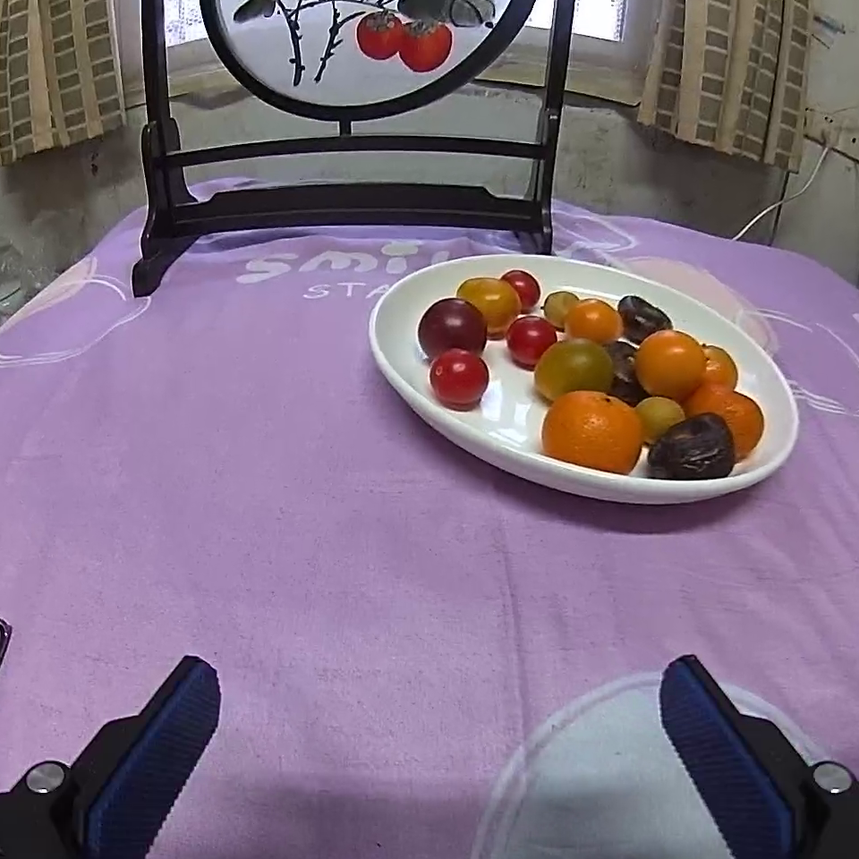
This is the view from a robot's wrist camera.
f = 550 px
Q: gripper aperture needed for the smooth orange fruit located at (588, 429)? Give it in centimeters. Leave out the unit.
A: 4.4
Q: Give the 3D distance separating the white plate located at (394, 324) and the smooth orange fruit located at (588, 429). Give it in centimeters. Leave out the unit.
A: 14.5
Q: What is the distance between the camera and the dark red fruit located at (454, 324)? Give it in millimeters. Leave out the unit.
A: 289
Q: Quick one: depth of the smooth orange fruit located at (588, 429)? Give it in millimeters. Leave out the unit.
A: 224
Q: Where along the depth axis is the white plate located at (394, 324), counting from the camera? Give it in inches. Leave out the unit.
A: 12.2
